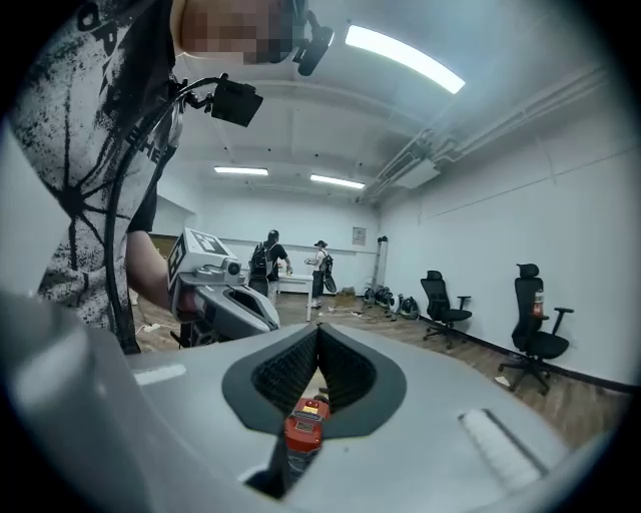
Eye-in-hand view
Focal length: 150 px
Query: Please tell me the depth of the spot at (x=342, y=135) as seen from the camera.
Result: About 263.9 centimeters.
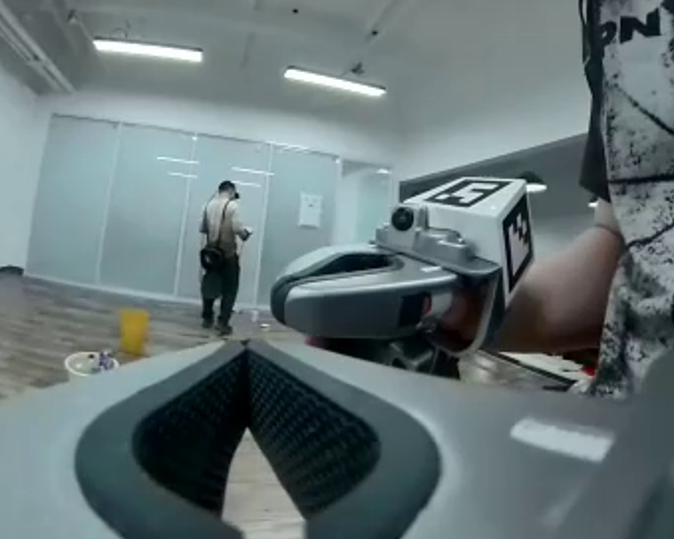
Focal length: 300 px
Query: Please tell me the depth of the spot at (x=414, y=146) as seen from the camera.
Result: About 489.9 centimeters.
